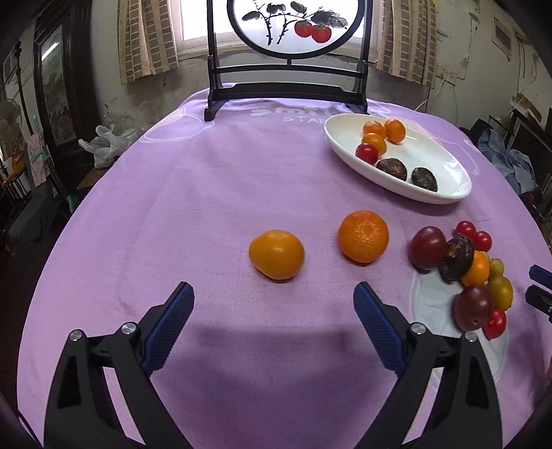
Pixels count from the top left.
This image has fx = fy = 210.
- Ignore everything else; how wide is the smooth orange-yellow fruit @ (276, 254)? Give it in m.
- My estimate is 0.039m.
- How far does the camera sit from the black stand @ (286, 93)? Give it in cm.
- Close to 41.6cm.
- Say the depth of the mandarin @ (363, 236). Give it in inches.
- The mandarin @ (363, 236) sits about 6.1in away.
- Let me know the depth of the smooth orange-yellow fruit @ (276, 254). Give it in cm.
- Approximately 14.3cm.
